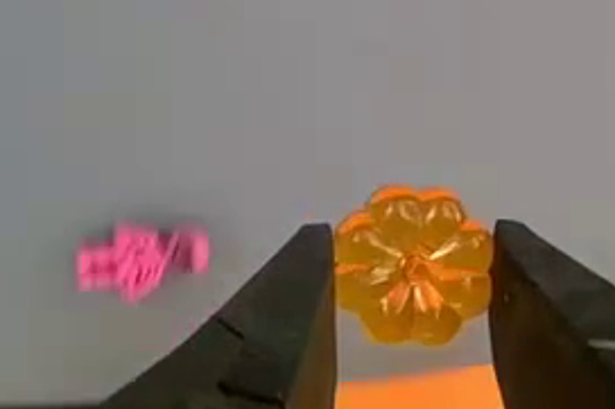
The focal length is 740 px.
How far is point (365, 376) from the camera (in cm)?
24.1
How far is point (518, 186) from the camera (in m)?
0.25
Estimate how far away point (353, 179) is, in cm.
23.0
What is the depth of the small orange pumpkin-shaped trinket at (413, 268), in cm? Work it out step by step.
Actual size ≈ 2.2 cm
Endpoints: (413, 188), (413, 344)
Size in the image = 344 − 188 = 156 px
Distance from the camera = focal length × actual size / size in the image = 740 × 2.2 / 156 = 10.4 cm
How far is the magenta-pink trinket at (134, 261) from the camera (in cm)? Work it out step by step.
Actual size ≈ 3.5 cm
Endpoints: (75, 260), (206, 264)
Size in the image = √((206 − 75)² + (264 − 260)²) = 131 px
Distance from the camera = focal length × actual size / size in the image = 740 × 3.5 / 131 = 19.8 cm
